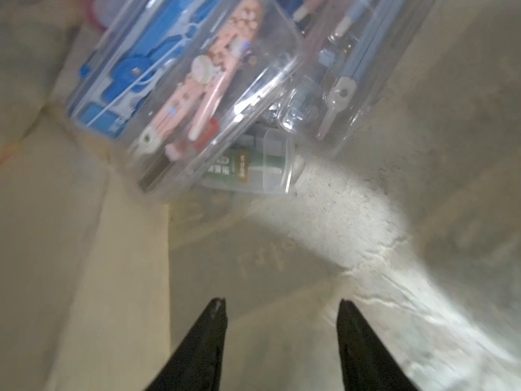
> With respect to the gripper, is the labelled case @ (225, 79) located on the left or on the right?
My answer: left.
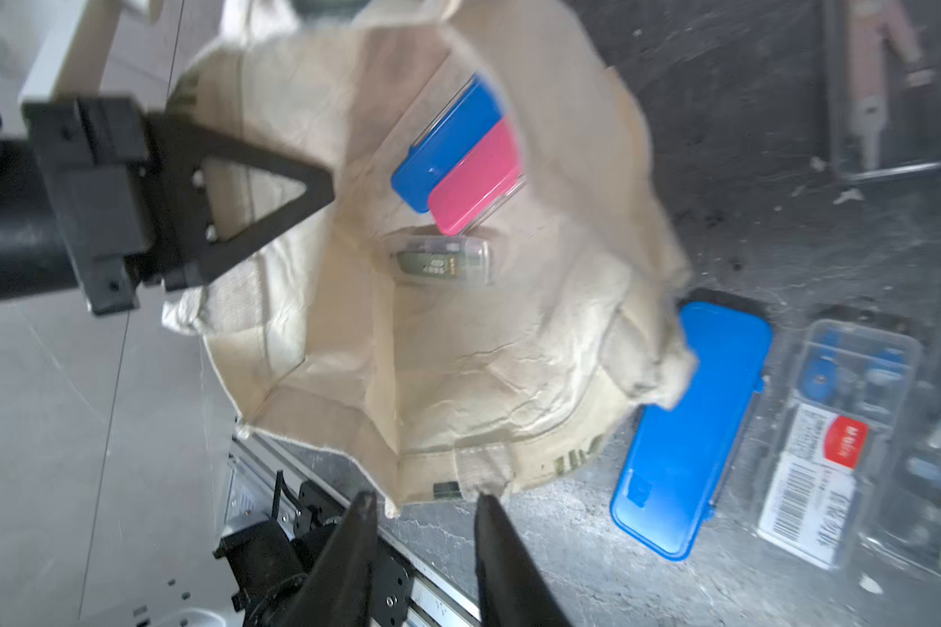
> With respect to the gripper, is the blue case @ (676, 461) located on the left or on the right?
My answer: right.
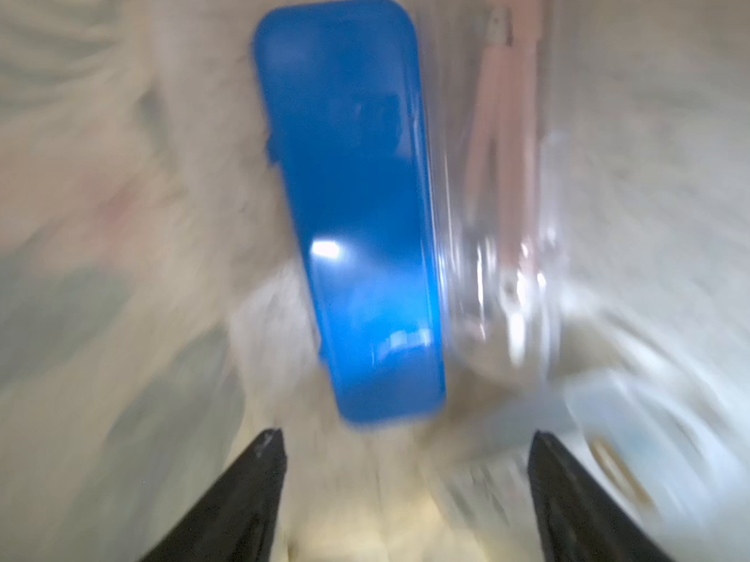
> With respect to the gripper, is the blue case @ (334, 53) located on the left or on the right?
My answer: left.
